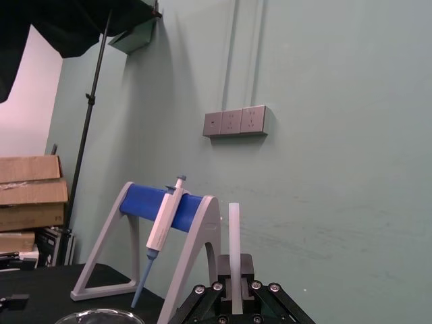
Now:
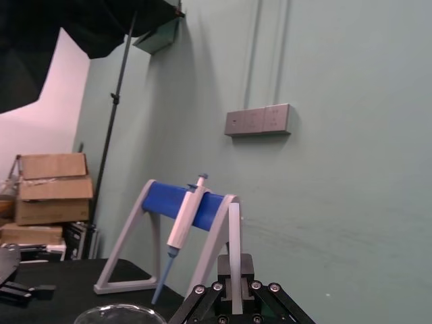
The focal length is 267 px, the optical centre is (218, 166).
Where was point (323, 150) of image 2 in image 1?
[298, 151]
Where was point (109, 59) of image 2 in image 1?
[83, 58]
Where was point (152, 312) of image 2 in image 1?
[131, 315]
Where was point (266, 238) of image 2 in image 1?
[245, 237]
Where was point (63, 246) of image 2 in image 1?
[36, 253]
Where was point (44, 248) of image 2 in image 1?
[16, 256]
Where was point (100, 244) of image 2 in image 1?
[77, 249]
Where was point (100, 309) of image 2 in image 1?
[77, 315]
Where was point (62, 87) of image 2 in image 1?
[33, 86]
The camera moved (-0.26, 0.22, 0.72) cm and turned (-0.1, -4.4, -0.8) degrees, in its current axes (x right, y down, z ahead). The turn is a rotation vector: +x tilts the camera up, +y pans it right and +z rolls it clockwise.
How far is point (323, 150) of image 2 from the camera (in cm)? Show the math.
Same point in image 1: (298, 151)
Lens distortion: small
Corrected for the turn = (298, 151) rotated by (0.1, 4.4, 0.8) degrees = (321, 151)
Disparity in x = 321 - 323 = -2 px, too small to triangulate
Depth by eye: about 74.4 cm
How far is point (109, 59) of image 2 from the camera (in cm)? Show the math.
Same point in image 1: (83, 58)
Lens distortion: small
Corrected for the turn = (83, 58) rotated by (0.1, 4.4, 0.8) degrees = (109, 60)
Disparity in y = 60 - 59 = 1 px, too small to triangulate
Depth by eye: about 217.6 cm
